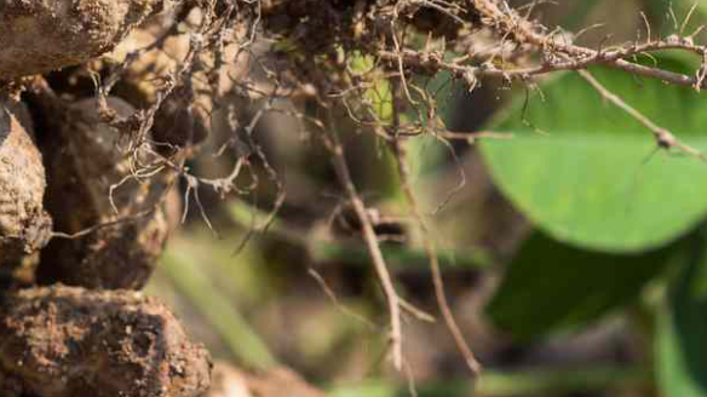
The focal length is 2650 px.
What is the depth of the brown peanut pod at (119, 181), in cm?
38.9
